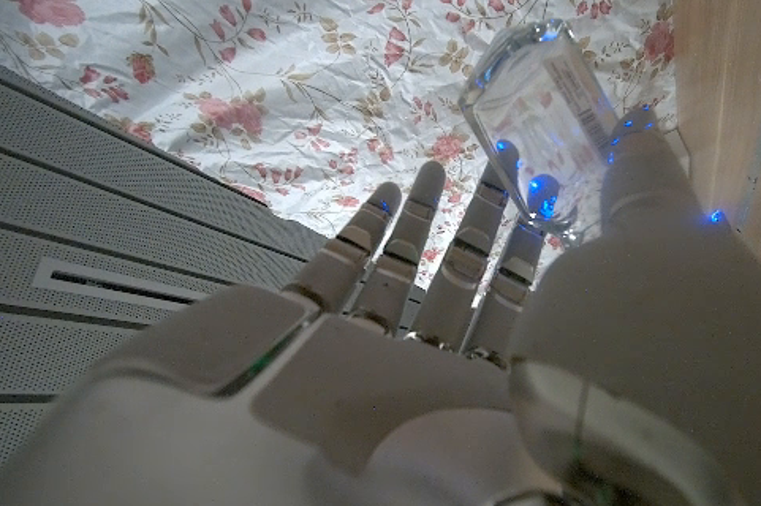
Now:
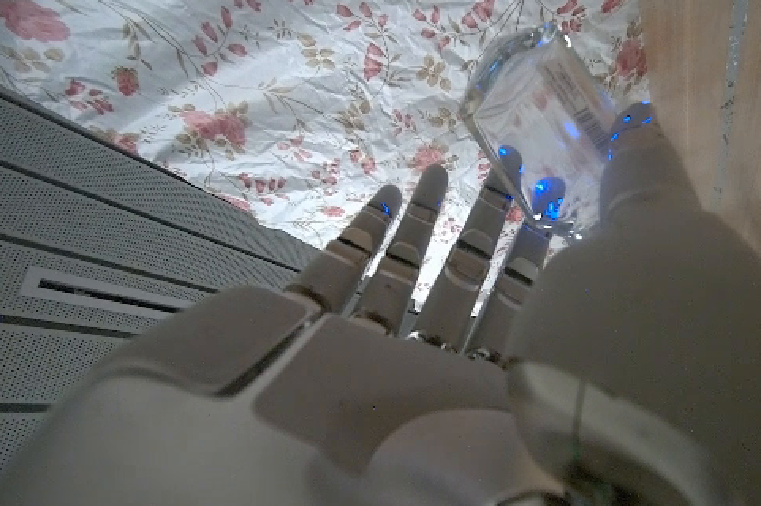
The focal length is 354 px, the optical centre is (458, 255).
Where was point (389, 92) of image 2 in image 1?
[410, 79]
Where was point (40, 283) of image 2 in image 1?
[53, 275]
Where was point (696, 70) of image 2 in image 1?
[739, 54]
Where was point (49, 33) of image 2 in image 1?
[64, 18]
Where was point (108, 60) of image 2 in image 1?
[123, 46]
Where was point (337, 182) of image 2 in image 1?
[354, 172]
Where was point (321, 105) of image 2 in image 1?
[340, 92]
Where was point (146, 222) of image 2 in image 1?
[155, 212]
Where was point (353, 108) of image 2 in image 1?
[373, 95]
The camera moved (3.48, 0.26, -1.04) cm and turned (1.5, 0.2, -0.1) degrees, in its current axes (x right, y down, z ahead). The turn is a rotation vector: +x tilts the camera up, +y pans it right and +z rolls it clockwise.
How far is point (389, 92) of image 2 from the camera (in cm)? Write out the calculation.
In image 1: (410, 79)
Lens distortion: small, but non-square pixels can throw off triangulation
Estimated depth ≈ 58.2 cm
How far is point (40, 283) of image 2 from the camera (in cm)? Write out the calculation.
In image 1: (53, 275)
Lens distortion: small
Without the rotation = (53, 275) rotated by (-1.5, -0.2, 0.1) degrees = (49, 284)
Parallax in x = 49 - 40 = 9 px, too small to triangulate
Estimated depth ≈ 98.8 cm
